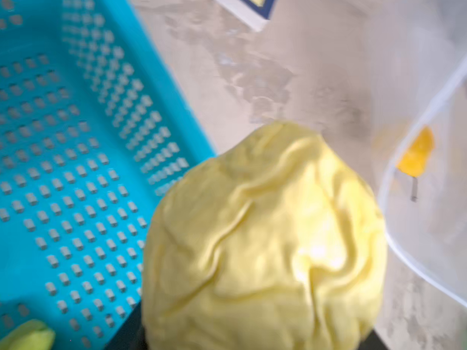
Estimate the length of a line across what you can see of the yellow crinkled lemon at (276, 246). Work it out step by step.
Actual span ≈ 6.3 cm
Edges: (146, 246), (386, 246)
Apparent span = 386 - 146 = 240 px
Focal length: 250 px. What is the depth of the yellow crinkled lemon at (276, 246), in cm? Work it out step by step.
Depth = focal length · actual span / apparent span = 250 · 6.3 / 240 = 6.6 cm
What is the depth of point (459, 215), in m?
0.446
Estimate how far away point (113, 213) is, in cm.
21.3
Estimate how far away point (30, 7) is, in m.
0.188
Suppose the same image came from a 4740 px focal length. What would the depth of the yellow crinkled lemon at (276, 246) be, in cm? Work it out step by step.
Depth = focal length · actual span / apparent span = 4740 · 6.3 / 240 = 124.4 cm
